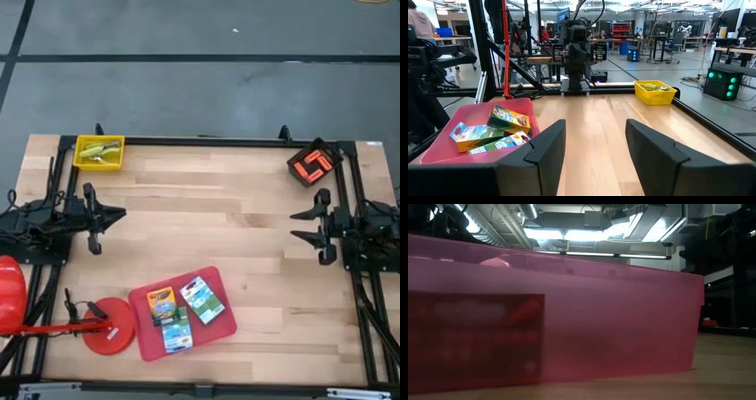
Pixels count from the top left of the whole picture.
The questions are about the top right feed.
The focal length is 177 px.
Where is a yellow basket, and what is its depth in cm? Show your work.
Pixel: (655, 91)
Endpoints: (634, 92), (675, 92)
Span in the image = 675 − 634 = 41 px
True span ≈ 15.4 cm
Depth = focal length × true span / span in the image = 177 × 15.4 / 41 = 66.5 cm
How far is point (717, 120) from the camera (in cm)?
229.9
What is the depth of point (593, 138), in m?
0.441
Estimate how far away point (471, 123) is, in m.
0.462
